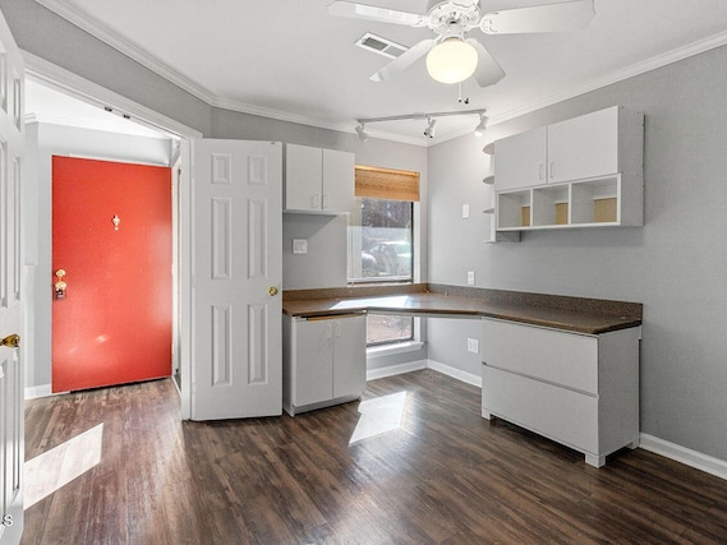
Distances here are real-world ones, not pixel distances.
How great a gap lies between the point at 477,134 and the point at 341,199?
4.25ft

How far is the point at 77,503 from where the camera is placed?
85.4 inches

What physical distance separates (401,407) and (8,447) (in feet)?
8.15

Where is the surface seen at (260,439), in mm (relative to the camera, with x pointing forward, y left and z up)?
(2876, 705, -1145)

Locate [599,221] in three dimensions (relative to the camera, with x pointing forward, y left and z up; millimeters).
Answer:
(2870, -1669, 361)

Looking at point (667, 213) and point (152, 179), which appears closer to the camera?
point (667, 213)

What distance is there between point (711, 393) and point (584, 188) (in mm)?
1467

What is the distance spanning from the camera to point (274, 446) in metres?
2.78

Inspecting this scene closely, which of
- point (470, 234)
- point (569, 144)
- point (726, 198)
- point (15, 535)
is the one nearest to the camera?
point (15, 535)

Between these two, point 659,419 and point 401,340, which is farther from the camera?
point 401,340

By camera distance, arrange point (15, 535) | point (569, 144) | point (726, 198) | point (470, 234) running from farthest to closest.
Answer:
point (470, 234) > point (569, 144) > point (726, 198) > point (15, 535)

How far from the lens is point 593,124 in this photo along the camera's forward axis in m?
2.60

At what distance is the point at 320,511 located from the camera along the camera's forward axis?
2069 millimetres

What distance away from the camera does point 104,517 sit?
6.72 feet

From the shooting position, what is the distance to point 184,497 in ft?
7.24

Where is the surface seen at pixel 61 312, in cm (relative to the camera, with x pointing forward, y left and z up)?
(379, 266, -35)

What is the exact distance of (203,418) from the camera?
315cm

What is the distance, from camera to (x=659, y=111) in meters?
2.56

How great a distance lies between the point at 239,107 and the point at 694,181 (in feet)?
10.8

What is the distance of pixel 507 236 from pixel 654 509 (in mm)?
2118

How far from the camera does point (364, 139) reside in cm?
380

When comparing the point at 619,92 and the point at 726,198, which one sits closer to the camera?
the point at 726,198

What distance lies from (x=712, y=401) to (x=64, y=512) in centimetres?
354
